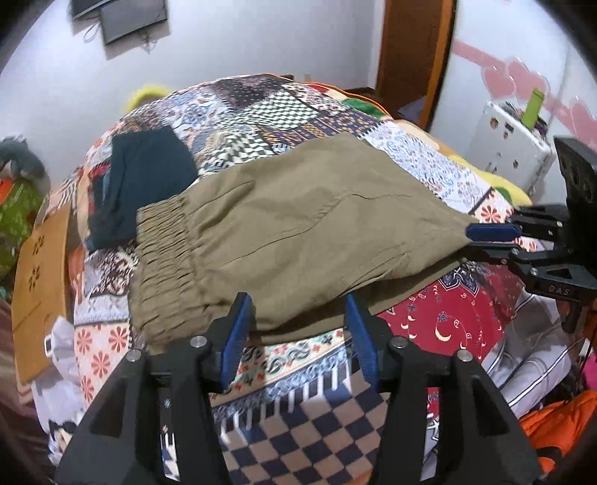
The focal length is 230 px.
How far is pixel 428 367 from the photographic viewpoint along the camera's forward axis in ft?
0.213

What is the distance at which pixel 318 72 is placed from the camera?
5.363 feet

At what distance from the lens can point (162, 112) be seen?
56.7 cm

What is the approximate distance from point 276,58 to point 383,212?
179.9cm

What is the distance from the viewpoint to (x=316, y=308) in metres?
0.145

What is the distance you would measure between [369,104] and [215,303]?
62.2cm

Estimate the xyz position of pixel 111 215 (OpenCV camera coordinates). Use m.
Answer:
(-0.344, -0.045, 0.312)

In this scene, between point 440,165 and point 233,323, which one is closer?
point 233,323

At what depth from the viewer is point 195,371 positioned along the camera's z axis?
60 millimetres

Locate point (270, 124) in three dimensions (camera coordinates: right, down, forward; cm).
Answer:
(-7.4, -29.3, 52.6)

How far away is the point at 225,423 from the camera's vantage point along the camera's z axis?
4.21 inches

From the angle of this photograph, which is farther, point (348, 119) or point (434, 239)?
point (348, 119)

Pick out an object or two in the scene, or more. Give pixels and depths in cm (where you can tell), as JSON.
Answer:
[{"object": "patchwork bedspread", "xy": [269, 111], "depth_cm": 57.9}, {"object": "dark garment", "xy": [146, 175], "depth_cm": 38.5}, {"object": "wooden door", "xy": [414, 49]}, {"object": "elastic waistband", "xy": [163, 246], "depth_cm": 17.6}, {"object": "olive pants", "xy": [298, 223], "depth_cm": 17.4}]

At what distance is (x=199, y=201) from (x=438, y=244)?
209mm

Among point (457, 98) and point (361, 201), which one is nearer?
point (361, 201)

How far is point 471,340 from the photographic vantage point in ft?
0.411

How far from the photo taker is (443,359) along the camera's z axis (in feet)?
0.220

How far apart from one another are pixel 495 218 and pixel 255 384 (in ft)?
1.272
